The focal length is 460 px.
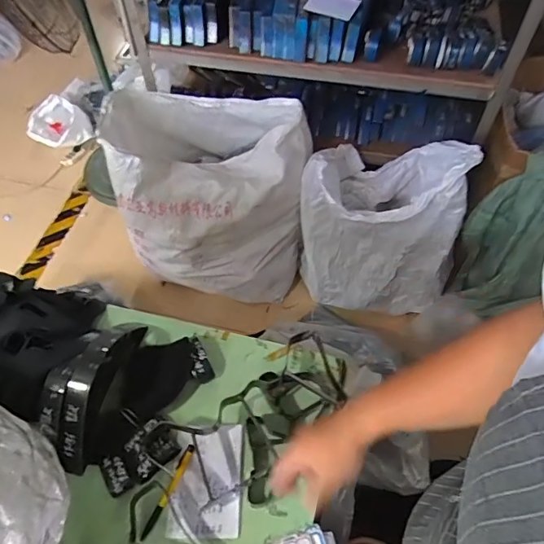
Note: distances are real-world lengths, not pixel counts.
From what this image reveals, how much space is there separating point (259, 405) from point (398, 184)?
100.6cm

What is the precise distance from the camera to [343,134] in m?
1.582

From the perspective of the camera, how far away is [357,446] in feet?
1.654

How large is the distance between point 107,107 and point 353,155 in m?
0.757

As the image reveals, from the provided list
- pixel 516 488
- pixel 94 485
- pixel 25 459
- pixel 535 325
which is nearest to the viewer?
pixel 516 488

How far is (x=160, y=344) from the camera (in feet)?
2.680

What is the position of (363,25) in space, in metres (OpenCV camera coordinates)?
(0.247, -0.665, 1.247)

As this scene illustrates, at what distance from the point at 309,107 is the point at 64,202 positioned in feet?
3.756

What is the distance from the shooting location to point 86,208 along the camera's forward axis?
192.3cm

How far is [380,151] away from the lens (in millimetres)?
1567

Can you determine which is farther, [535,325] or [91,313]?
[91,313]

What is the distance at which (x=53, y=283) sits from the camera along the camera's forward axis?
1787 millimetres

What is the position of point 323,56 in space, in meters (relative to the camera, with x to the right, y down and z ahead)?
(0.145, -0.604, 1.294)

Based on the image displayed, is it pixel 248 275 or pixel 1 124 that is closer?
pixel 248 275

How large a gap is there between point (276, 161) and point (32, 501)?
1.036 metres

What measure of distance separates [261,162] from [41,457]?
38.33 inches

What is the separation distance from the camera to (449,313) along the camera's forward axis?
1.576m

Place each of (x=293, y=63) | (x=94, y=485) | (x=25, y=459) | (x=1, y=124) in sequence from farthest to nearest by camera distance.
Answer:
(x=1, y=124) → (x=293, y=63) → (x=94, y=485) → (x=25, y=459)

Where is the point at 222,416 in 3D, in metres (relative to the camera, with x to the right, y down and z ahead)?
(-0.078, 0.229, 0.730)

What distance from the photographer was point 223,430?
2.395ft

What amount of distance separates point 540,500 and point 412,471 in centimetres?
104.1

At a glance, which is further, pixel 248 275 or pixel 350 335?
pixel 248 275

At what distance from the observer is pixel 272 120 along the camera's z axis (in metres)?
1.455
